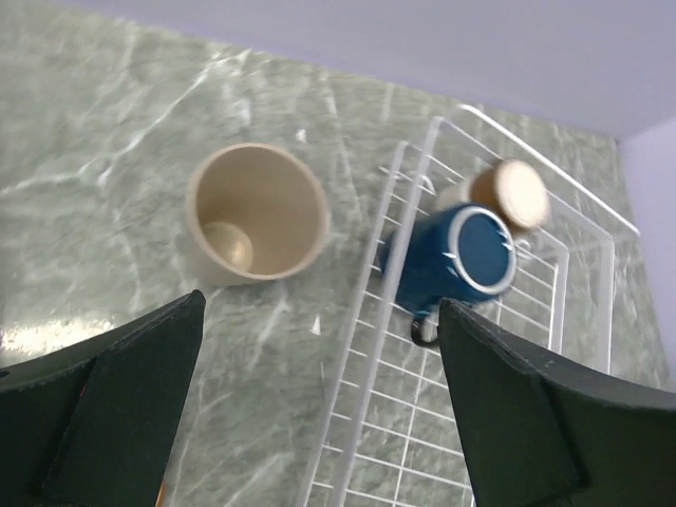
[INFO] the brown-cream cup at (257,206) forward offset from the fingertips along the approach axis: 0.154m
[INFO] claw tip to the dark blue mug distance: 0.193m
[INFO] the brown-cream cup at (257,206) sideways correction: 0.058m to the left
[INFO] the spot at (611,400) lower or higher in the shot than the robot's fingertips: lower
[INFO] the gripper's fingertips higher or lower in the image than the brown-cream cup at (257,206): lower
